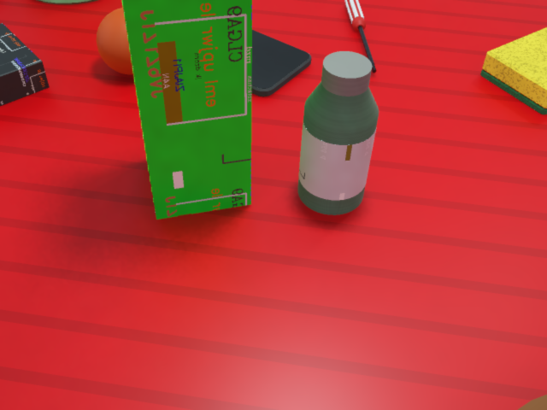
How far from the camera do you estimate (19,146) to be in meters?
0.479

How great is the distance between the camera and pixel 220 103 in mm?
372

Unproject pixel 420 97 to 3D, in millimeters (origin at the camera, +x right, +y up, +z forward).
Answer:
(129, 94, 540)

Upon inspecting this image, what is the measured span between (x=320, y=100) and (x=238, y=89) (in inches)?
2.11

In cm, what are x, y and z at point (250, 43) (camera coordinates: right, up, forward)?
(-1.3, 9.1, 34.8)

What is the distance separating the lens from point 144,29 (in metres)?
0.326

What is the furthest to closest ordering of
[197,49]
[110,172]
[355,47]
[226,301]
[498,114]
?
[355,47] → [498,114] → [110,172] → [226,301] → [197,49]

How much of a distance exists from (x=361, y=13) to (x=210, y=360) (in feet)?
1.329

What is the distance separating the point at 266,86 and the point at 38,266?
243 millimetres

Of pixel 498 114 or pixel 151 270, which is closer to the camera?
pixel 151 270

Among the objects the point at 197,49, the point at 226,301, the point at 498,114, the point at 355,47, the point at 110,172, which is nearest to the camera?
the point at 197,49

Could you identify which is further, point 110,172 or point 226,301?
point 110,172

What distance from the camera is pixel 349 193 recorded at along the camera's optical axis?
424 mm

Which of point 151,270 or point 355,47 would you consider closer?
point 151,270

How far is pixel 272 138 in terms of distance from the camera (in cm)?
49.4

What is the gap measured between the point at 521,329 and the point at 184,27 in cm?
26.6

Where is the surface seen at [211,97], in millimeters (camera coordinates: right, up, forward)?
(-37, 64, 367)

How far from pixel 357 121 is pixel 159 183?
13.4cm

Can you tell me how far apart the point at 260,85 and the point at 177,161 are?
16.3 centimetres

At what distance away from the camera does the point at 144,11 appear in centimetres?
31.9

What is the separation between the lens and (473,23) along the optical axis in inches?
24.97

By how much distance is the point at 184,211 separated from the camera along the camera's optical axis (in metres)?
0.429

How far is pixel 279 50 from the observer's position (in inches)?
22.49
